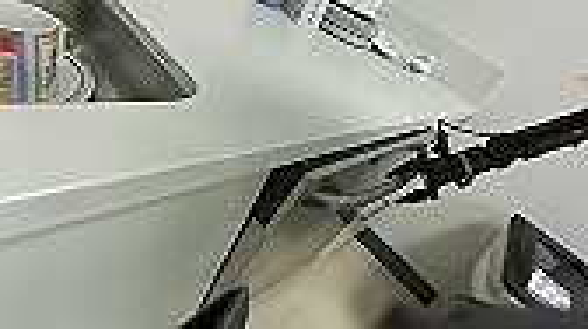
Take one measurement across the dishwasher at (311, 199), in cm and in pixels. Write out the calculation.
Real span: about 47.0 cm
Edges: (214, 281), (386, 137)
Span in pixels = sqrt((386 - 214)^2 + (281 - 137)^2) = 224 px
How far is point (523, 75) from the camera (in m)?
1.17
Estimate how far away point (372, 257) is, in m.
1.71
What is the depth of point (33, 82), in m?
0.41
